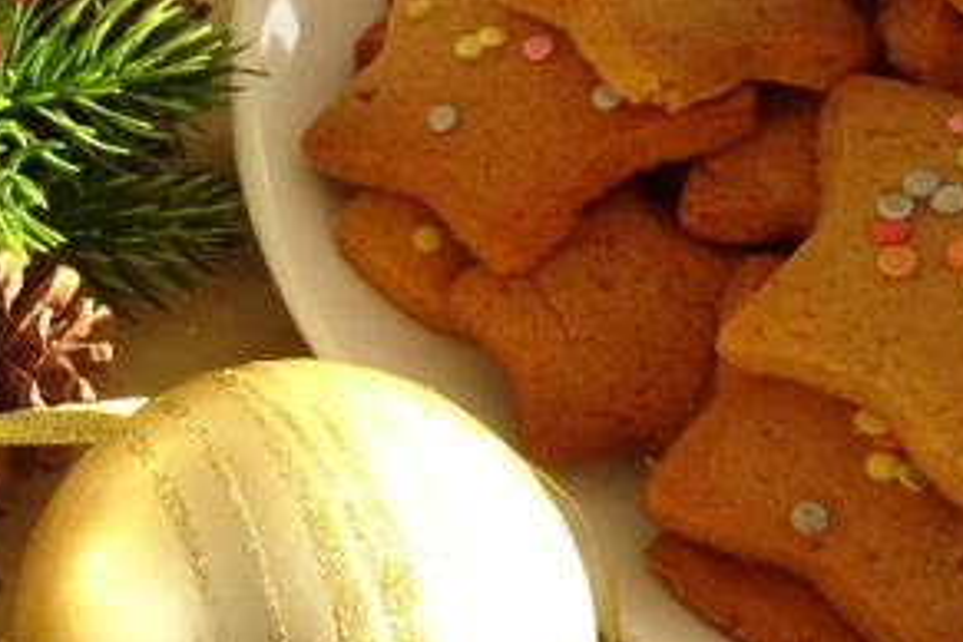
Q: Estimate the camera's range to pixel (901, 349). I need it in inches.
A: Depth: 14.4 inches.
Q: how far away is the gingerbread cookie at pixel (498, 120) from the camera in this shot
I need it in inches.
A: It's roughly 15.7 inches from the lens.
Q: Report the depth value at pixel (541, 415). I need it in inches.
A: Roughly 15.2 inches from the viewpoint.
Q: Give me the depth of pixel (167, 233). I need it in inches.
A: It's roughly 16.0 inches from the lens.
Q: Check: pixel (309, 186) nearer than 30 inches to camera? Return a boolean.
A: true
